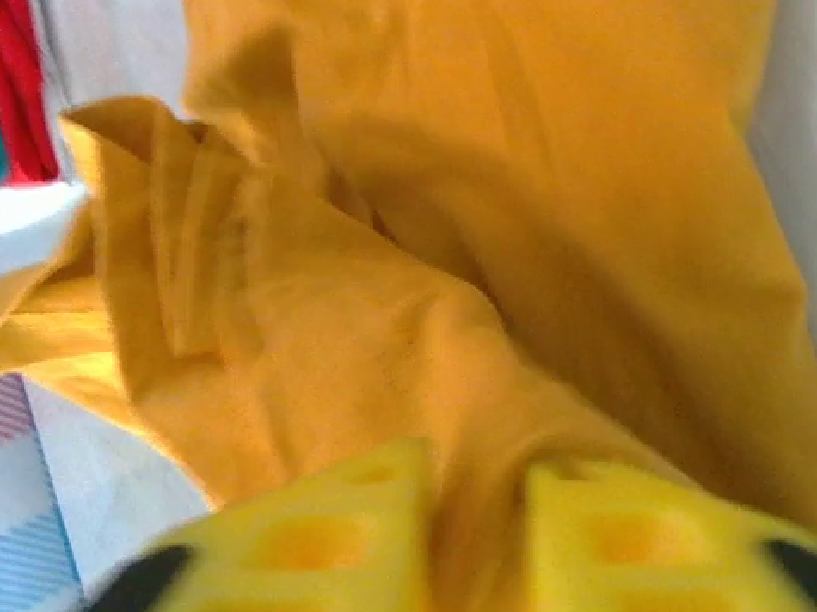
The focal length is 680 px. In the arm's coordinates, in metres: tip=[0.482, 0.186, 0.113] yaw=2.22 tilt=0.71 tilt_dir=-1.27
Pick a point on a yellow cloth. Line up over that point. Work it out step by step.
Yellow cloth: pixel (460, 214)
Going straight down, the gripper lands at: (691, 306)
Error right in the picture ≈ -0.063 m
Error up in the picture ≈ 0.014 m
Picture right, in the arm's axes = (cos(yaw), sin(yaw)) = (cos(2.22), sin(2.22)) = (-0.605, 0.797)
Picture up, in the arm's axes = (-sin(yaw), cos(yaw)) = (-0.797, -0.605)
Move = error right × picture right + error up × picture up = -0.063 × (-0.605, 0.797) + 0.014 × (-0.797, -0.605) = (0.027, -0.059) m
New position = tip + move = (0.482, 0.186) + (0.027, -0.059) = (0.509, 0.127) m
Distance to move = √(0.027² + (-0.059)²) = 0.065 m
Lined up already (within 0.02 m)? 0.065 ≥ 0.02, so no
